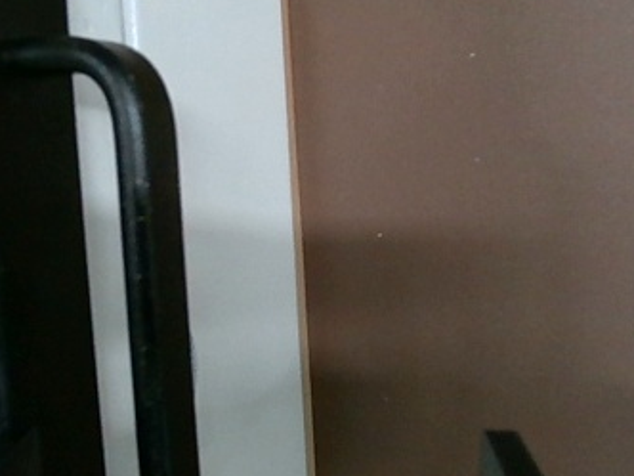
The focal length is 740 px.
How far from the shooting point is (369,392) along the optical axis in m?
0.302

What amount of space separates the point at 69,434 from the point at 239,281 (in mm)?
91

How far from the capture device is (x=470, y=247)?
0.278 metres

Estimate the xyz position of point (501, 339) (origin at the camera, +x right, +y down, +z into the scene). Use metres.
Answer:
(0.069, 0.037, 0.279)

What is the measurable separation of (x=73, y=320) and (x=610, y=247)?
18.4 cm

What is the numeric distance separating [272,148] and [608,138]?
118 mm

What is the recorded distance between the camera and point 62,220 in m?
0.161

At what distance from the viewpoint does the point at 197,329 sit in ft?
0.718

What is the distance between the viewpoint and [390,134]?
283mm

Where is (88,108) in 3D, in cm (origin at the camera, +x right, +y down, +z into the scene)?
(-5.3, -3.0, 16.9)

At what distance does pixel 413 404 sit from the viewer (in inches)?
11.64

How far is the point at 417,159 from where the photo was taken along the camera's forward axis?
0.280 meters

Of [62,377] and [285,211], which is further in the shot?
[285,211]

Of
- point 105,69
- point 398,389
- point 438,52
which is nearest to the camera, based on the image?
point 105,69

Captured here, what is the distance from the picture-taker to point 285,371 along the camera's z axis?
272 millimetres

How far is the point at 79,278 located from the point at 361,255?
14.7cm

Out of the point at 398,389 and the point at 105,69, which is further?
the point at 398,389

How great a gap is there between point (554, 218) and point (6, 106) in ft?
0.623

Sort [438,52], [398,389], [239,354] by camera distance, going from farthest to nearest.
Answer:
1. [398,389]
2. [438,52]
3. [239,354]

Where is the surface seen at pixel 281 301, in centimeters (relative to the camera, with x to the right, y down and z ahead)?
(-1.3, 2.3, 27.0)

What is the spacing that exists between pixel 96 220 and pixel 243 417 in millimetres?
100

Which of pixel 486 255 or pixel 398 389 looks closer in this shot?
pixel 486 255

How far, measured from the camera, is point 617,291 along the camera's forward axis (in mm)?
261
